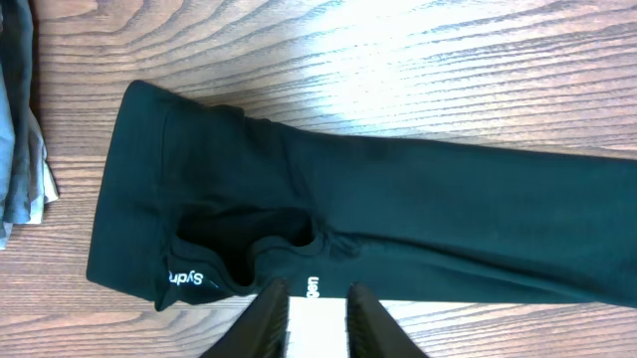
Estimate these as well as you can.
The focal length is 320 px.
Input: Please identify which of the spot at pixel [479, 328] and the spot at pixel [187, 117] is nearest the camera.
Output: The spot at pixel [187, 117].
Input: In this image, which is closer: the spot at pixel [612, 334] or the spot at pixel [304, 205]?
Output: The spot at pixel [304, 205].
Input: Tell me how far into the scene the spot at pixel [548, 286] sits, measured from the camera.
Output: 31.1 cm.
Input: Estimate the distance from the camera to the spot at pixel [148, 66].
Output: 25.7 cm.
